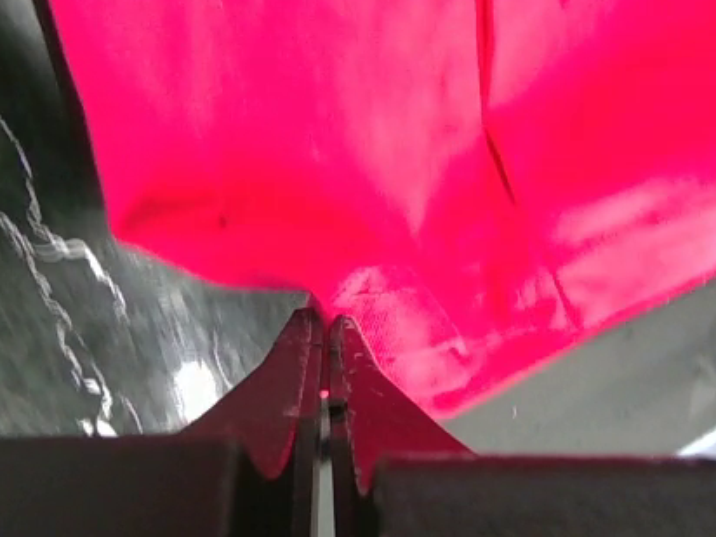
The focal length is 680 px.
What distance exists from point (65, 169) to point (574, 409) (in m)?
0.25

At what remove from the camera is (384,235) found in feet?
0.60

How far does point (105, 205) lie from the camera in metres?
0.16

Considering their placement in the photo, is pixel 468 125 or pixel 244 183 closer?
pixel 244 183

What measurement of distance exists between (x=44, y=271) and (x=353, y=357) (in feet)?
0.29

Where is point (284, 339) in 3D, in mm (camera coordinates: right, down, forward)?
(-14, 13, 124)

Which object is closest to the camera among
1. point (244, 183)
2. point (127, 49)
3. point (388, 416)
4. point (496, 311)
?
point (388, 416)

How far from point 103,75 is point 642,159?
0.487 ft

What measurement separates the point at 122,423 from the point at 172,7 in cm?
11.6

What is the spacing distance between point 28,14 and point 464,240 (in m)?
0.12

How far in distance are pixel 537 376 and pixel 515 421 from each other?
22 millimetres

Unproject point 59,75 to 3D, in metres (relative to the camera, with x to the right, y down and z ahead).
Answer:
(-0.065, -0.042, 0.144)

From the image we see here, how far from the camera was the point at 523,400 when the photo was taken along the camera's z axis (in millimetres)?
292

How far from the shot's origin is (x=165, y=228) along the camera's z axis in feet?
0.52

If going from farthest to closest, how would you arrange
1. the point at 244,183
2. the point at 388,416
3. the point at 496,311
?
1. the point at 496,311
2. the point at 244,183
3. the point at 388,416

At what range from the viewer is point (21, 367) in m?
0.17

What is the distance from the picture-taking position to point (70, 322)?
17.1 centimetres

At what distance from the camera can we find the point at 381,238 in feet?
0.60

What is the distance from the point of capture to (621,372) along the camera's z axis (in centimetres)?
32.2

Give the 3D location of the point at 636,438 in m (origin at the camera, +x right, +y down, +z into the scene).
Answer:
(0.144, 0.088, 0.357)

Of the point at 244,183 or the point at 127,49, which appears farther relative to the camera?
the point at 244,183

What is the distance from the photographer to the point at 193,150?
0.511ft
